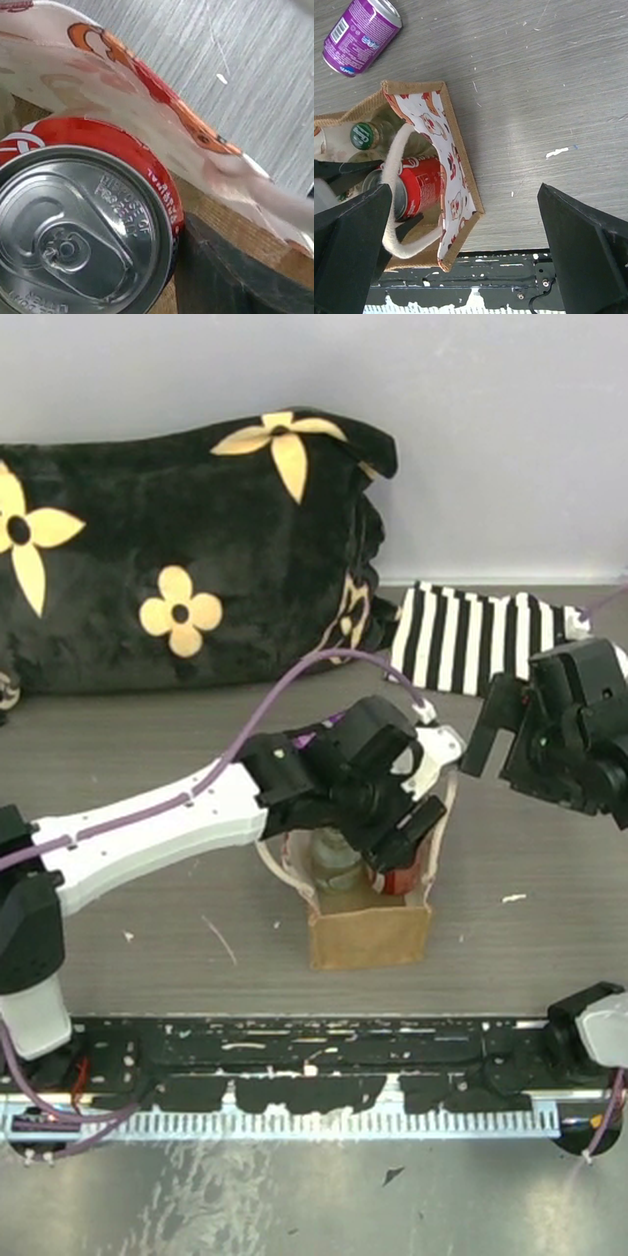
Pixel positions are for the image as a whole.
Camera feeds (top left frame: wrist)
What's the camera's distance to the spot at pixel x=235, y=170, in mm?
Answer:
154 mm
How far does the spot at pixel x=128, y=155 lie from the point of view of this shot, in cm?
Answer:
11.7 cm
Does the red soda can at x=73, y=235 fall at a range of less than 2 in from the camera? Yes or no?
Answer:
no
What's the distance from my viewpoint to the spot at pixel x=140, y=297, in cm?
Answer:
11.7 cm
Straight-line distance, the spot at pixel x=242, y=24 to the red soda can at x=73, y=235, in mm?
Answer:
225 mm
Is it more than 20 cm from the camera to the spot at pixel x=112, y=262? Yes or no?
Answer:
no
